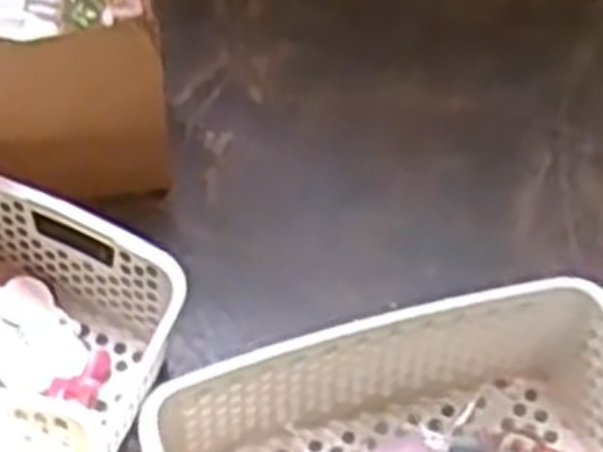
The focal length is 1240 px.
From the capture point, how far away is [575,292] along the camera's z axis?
78.7 centimetres

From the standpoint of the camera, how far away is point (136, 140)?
2.860 ft

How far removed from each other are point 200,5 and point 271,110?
11.3 centimetres

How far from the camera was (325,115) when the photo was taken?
3.189 ft

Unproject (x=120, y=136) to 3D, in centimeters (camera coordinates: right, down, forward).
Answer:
(-12.6, -6.2, 86.6)

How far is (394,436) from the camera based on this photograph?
83.0 cm

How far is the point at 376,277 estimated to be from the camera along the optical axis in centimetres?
89.9

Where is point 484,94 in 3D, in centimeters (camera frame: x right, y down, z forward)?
(13.4, -9.8, 99.0)

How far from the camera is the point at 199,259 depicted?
34.85 inches

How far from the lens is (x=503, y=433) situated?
0.836m

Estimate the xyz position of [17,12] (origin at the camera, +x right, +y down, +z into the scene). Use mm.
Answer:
(-183, -138, 796)

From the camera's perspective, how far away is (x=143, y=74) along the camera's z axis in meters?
0.828

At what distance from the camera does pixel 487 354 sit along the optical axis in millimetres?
852
